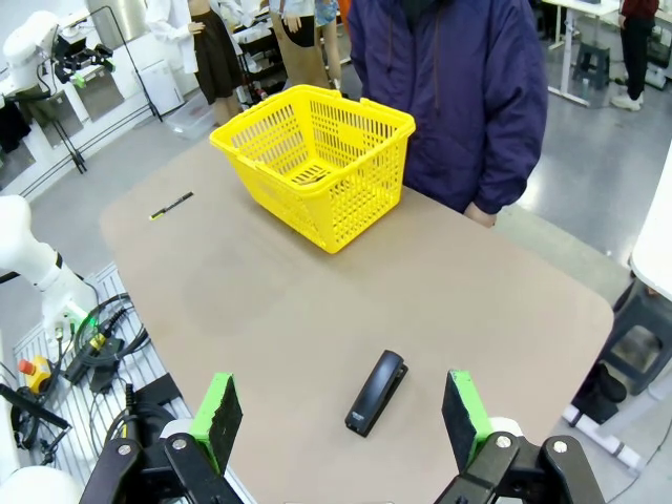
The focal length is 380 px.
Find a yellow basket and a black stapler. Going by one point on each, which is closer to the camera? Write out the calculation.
Yellow basket: pixel (318, 156), depth ≈ 89.9 cm
Black stapler: pixel (389, 373), depth ≈ 47.9 cm
Comparison: 47.9 < 89.9
Closer: black stapler
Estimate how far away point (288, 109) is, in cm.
81.4
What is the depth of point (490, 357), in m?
0.516
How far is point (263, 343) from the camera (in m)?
0.608
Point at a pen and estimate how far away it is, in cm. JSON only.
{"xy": [162, 212], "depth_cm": 91.9}
